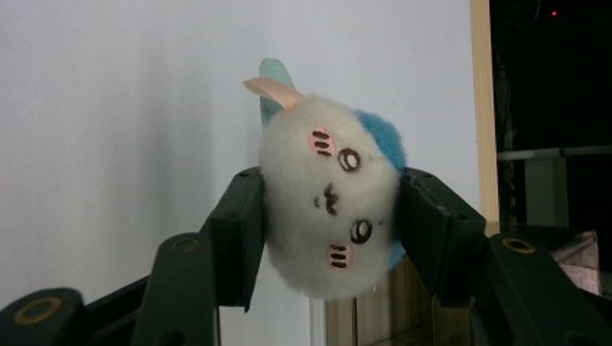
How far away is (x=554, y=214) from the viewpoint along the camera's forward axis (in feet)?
3.855

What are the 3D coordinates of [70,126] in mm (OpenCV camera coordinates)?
(-103, -20, 136)

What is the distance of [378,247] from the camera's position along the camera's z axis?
0.261ft

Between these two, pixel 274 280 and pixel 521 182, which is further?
pixel 521 182

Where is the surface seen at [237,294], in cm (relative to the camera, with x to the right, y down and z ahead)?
(-1.5, 2.7, 7.0)

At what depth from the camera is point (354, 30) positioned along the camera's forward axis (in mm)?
241

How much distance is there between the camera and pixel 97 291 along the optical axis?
140mm

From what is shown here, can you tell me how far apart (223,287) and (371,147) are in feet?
0.164

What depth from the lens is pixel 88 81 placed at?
0.462 ft

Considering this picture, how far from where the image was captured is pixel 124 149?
14.8 centimetres

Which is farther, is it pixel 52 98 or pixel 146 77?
pixel 146 77

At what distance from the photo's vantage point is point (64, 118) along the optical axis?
135 mm

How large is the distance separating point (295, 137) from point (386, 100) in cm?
20.0

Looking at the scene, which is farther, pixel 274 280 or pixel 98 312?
pixel 274 280

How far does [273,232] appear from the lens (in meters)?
0.078

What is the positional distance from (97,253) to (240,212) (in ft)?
0.370

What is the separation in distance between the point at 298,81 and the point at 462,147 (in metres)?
0.209

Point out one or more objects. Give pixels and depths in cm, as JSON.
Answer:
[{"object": "white-and-blue plush toy", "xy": [331, 209], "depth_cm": 7.4}]
